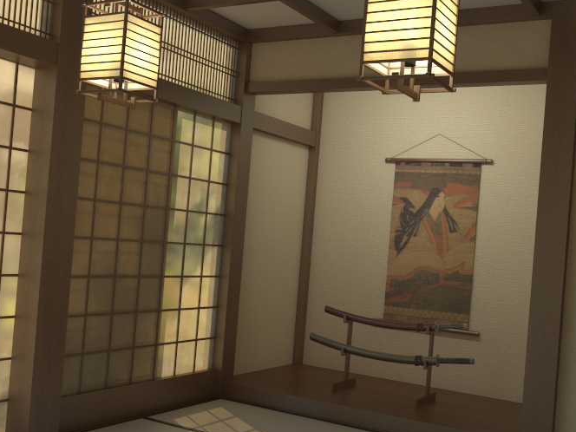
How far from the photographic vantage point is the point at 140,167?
5289 millimetres

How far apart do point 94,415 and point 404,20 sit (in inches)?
142

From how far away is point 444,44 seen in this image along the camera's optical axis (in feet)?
7.72

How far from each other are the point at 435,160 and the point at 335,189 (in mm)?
1006

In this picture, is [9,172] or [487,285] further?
[487,285]

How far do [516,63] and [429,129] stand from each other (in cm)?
172

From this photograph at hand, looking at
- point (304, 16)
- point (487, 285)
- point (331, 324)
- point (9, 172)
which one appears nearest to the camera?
point (9, 172)

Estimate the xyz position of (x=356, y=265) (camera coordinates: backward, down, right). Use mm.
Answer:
(-7231, 465, 630)

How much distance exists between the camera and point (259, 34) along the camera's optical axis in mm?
6206

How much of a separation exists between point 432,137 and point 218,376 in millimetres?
2819

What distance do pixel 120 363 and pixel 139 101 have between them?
8.84ft

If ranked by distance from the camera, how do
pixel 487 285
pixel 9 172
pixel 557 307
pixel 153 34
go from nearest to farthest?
pixel 153 34 < pixel 9 172 < pixel 557 307 < pixel 487 285

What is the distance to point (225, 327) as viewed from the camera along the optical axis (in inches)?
244

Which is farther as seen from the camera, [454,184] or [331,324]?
[331,324]

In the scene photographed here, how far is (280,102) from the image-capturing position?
6.93m

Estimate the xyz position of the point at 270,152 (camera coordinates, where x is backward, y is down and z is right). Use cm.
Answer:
(-681, -56, -16)

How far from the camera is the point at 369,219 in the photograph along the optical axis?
7.19 m

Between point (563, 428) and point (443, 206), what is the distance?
93.1 inches

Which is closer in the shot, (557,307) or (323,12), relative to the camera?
(557,307)

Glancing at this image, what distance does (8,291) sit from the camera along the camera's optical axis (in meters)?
4.45

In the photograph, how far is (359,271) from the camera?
7.21m

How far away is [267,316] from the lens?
22.7 ft

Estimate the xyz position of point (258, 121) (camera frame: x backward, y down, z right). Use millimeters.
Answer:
(-6481, -798, -246)
